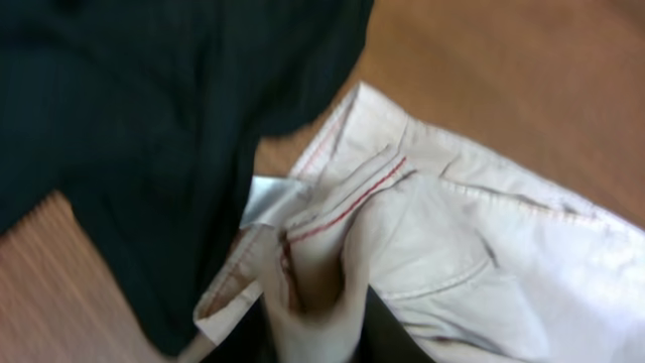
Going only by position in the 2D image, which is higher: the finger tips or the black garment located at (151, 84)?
The black garment located at (151, 84) is higher in the 2D image.
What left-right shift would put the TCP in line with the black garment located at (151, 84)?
10.4cm to the left, roughly.
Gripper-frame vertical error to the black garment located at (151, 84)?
Move the gripper 3.9cm up.
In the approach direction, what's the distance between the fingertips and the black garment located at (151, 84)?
About 13.3cm.
